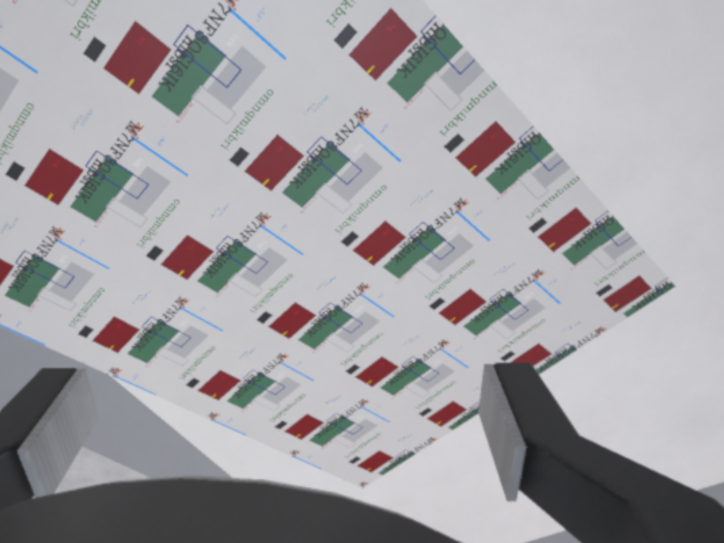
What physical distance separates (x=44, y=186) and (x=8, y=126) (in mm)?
23

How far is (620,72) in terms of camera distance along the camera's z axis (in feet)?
0.605

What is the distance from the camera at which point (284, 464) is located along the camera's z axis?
306 millimetres

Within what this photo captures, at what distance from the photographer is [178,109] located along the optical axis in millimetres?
172

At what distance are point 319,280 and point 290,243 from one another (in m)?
0.023

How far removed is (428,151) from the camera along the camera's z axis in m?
0.194

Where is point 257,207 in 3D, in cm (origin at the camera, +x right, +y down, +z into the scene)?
(-4.0, -2.5, 19.9)

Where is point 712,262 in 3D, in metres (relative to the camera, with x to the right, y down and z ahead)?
(0.160, -0.004, 0.246)

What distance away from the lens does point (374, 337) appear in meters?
0.250

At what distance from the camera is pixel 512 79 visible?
181 mm

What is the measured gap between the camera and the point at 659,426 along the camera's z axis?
12.79 inches

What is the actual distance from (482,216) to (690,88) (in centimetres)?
8.5

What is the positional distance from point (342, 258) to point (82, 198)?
103 millimetres

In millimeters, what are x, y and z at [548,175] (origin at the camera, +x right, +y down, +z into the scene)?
(72, -37, 207)

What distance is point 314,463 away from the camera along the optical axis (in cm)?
30.8

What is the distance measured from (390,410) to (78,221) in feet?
0.591

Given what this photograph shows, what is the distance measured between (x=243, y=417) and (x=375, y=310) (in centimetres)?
9.7

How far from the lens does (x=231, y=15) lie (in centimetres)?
15.7
